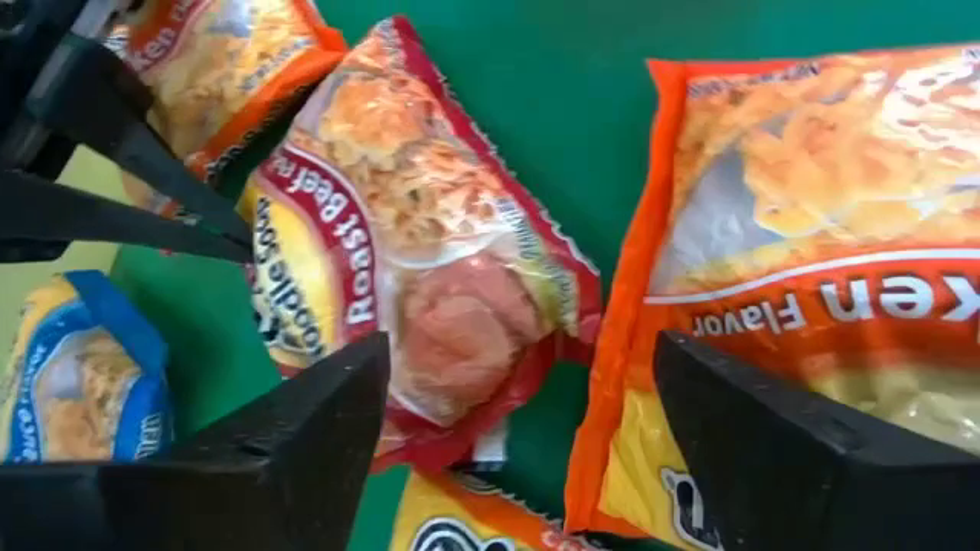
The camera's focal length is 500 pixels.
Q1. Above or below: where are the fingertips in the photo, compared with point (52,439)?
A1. The fingertips appear above point (52,439) in the photo.

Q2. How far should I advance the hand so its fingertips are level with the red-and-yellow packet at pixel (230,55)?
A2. Roughly 112 mm.

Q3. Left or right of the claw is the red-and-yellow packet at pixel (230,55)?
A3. Hmm, left.

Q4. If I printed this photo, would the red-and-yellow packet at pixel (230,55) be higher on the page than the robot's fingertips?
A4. Yes.

